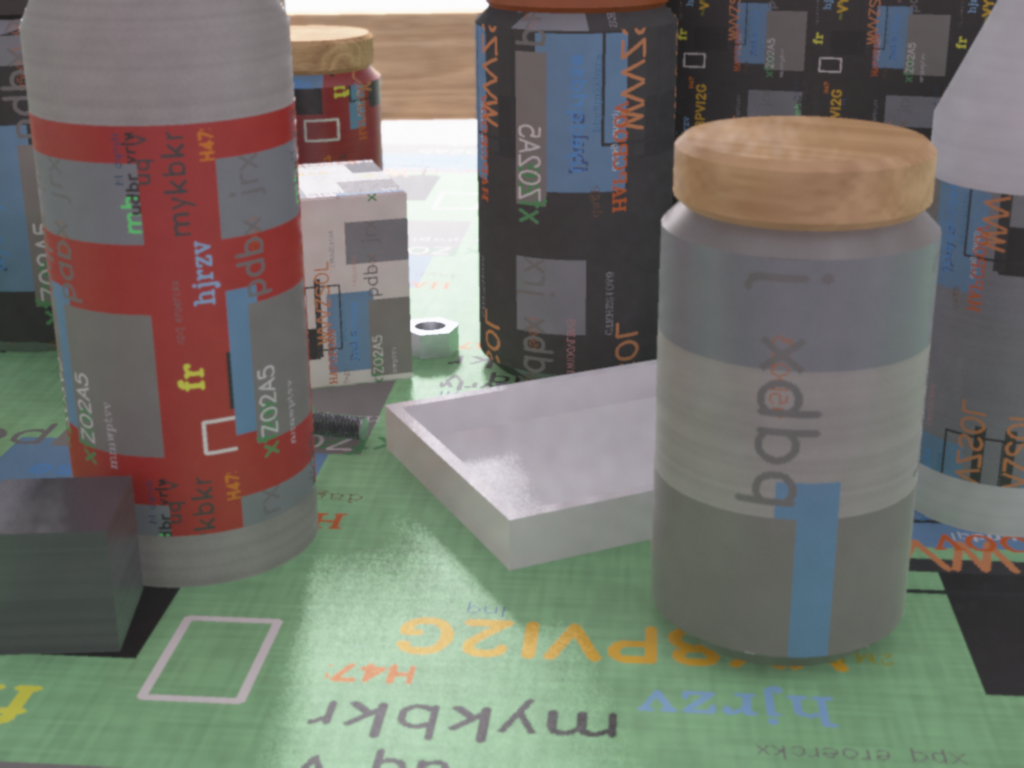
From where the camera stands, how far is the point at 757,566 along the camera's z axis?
13.18 inches

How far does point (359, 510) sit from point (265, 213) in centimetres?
10.4

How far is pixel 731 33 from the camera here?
0.542m

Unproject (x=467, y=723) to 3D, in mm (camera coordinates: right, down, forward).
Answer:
(-10, 76, 327)

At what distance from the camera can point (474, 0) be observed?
2.898 meters

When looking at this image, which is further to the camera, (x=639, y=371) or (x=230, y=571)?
(x=639, y=371)

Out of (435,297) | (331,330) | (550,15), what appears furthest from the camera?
(435,297)

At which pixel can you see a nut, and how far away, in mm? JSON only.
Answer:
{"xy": [434, 338], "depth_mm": 556}

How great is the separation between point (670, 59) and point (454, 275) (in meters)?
0.192

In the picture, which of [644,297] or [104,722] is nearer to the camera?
[104,722]

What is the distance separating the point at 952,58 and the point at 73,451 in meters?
0.332

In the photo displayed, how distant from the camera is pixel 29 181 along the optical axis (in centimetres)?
54.1

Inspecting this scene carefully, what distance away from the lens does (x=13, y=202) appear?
54.3 centimetres

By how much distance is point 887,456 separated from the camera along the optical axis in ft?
1.082

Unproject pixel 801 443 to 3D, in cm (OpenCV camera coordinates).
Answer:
(6.4, 1.3, 32.3)

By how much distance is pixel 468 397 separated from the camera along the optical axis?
47.9 centimetres

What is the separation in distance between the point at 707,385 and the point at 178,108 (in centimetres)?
14.0

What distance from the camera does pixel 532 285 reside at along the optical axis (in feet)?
1.690
